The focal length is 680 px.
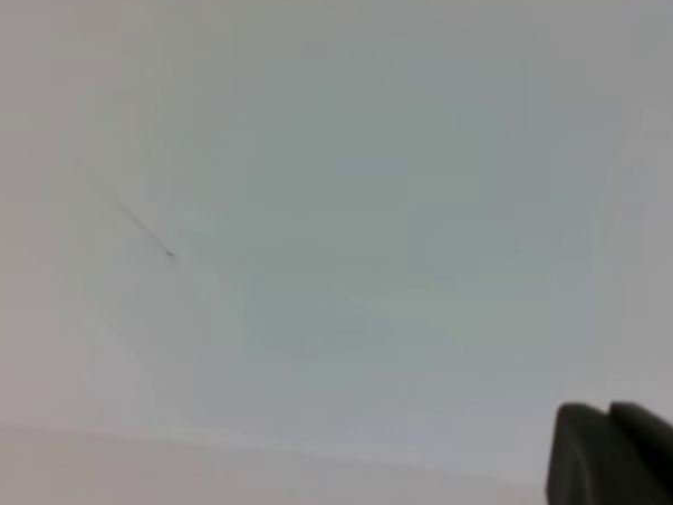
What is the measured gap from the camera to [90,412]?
573 mm

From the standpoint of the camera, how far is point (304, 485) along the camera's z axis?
0.565 m

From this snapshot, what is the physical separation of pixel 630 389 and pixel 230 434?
1.041ft

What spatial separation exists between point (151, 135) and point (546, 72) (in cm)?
25.8

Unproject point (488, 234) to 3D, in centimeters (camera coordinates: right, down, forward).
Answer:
(10.5, -1.3, 47.2)

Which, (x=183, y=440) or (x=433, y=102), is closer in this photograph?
(x=433, y=102)

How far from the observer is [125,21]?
43.1 centimetres

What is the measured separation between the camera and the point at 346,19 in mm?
412

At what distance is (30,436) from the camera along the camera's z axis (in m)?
0.585

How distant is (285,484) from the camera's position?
0.565 m

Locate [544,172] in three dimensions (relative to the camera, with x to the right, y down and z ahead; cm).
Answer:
(13.4, -5.1, 44.4)

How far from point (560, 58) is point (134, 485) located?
44.4 cm

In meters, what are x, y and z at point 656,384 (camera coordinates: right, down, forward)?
(0.237, 0.098, 0.509)

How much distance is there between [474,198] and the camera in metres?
0.458

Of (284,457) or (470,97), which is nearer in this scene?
(470,97)

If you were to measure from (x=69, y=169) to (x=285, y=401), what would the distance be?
242mm

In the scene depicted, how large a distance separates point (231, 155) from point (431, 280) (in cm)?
16.7

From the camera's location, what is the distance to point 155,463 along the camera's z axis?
1.879ft

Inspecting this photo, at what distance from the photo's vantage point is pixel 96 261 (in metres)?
0.513

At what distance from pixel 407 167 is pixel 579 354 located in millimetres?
195

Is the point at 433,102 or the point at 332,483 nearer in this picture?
the point at 433,102
